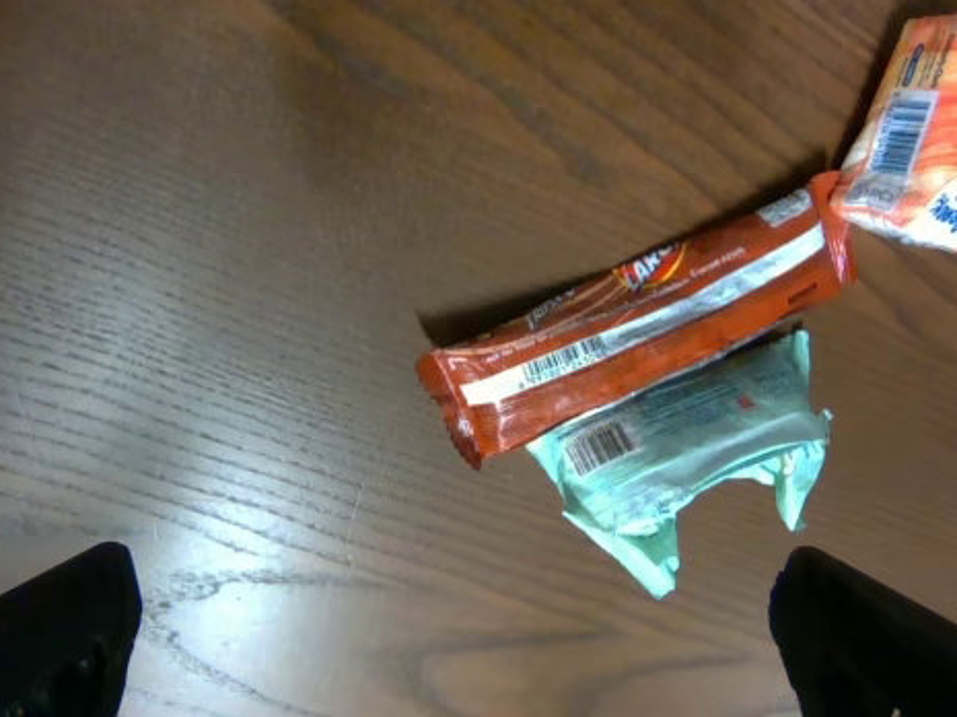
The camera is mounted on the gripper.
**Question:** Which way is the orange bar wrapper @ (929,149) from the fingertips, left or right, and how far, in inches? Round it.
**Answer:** right: 7 inches

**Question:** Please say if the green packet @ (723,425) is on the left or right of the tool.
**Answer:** right

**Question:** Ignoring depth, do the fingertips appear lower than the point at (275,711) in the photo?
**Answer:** no

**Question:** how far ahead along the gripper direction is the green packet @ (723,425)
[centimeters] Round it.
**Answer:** 14 centimeters

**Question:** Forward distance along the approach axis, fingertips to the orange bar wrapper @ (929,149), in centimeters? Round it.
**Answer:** 17 centimeters

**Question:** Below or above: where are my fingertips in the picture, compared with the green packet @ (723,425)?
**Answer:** below

